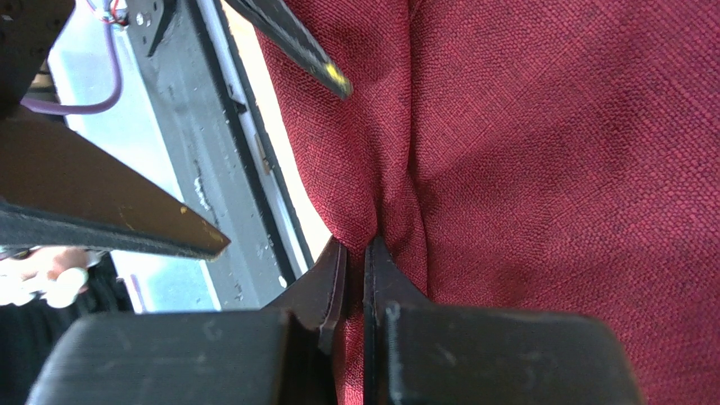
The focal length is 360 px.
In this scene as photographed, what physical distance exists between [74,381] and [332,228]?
0.099 metres

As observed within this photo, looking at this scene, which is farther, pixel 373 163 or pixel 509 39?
pixel 373 163

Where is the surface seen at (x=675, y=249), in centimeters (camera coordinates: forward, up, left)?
(9.0, -1.2, -8.0)

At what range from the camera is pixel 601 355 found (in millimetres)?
31

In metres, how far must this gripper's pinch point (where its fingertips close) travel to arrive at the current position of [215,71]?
0.171

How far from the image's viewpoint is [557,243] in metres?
0.108

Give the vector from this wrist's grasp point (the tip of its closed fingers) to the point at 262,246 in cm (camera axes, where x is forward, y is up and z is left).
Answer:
(9.5, -1.4, 6.2)

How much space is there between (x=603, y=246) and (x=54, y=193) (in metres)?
0.145

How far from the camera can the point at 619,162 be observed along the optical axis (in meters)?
0.094

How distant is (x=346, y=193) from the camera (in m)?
0.125

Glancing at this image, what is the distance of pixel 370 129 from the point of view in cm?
13.0

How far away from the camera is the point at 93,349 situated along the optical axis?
32 millimetres

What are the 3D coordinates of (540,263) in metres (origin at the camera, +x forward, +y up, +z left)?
(0.113, -0.019, -0.058)

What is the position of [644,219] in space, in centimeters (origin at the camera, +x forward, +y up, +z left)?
(9.3, -0.5, -7.5)

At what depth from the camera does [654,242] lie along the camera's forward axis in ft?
0.303

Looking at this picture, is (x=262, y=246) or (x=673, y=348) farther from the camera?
(x=262, y=246)

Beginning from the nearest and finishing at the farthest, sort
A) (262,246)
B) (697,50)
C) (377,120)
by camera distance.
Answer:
(697,50)
(377,120)
(262,246)

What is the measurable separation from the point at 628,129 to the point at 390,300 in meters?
0.075

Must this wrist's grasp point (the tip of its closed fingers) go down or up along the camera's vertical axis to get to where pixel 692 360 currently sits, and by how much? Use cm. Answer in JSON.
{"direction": "down", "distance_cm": 2.4}

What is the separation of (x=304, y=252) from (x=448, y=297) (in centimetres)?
11.5

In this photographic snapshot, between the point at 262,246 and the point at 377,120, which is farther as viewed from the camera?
the point at 262,246

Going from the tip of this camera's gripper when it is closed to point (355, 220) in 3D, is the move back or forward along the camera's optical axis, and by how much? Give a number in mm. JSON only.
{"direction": "back", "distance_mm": 22}

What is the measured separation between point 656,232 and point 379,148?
8.3cm

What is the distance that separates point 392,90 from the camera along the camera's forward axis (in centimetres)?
12.5

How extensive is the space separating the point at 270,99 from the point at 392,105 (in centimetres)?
10.0

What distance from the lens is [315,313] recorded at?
0.073 metres

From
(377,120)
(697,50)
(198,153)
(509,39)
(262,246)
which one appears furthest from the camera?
(198,153)
